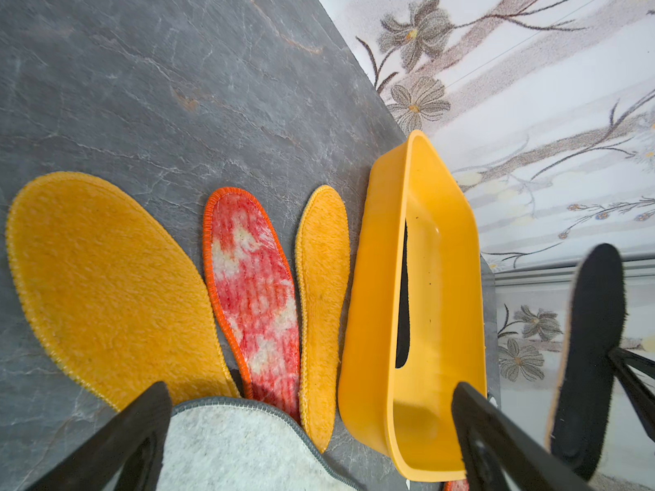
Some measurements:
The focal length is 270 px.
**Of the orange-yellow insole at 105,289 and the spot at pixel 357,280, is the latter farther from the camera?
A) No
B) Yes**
B)

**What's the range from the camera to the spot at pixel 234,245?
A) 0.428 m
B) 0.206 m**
B)

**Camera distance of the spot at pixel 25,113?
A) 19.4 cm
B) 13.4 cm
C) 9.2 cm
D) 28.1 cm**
B)

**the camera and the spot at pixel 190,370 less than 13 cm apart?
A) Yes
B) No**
B)

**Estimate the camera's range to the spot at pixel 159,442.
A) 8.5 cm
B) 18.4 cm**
A)

